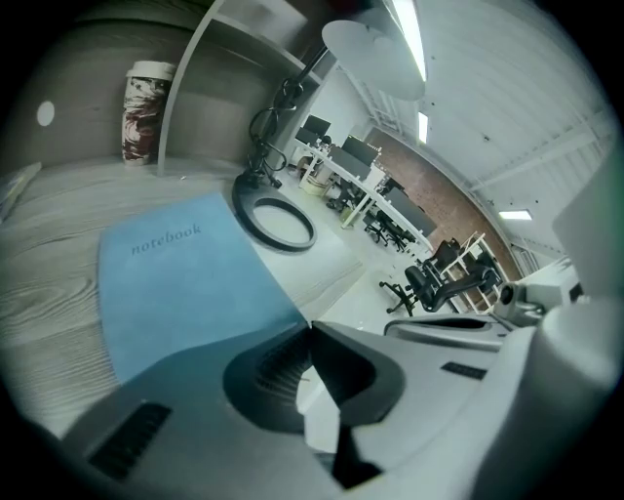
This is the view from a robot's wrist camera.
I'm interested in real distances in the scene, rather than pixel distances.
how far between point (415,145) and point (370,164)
3.30 meters
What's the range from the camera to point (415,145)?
3.33 meters
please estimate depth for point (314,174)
2.70 meters
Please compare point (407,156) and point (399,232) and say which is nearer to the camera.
point (399,232)
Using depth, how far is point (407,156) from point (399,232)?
2.93 meters
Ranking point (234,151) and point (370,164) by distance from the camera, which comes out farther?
point (370,164)
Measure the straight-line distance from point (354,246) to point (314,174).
1.63 meters
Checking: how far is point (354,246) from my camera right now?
2.20 meters
